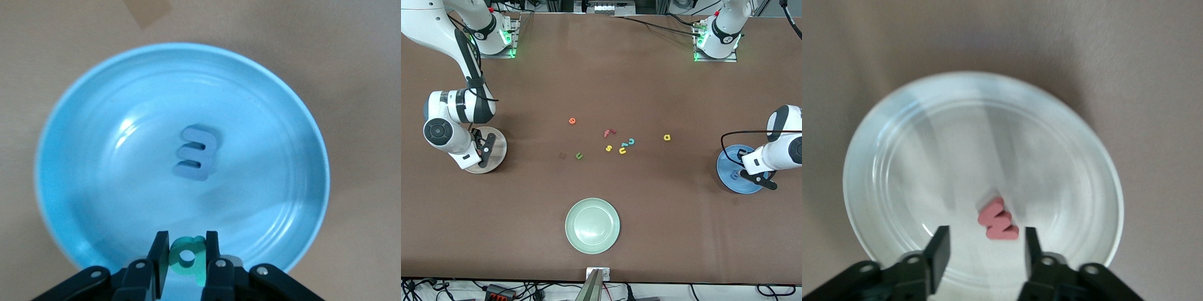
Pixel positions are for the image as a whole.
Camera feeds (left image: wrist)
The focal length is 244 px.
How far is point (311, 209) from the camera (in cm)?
17.4
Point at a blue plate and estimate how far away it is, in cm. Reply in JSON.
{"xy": [113, 188], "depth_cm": 18.3}
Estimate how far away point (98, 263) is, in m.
0.19
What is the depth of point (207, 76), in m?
0.15
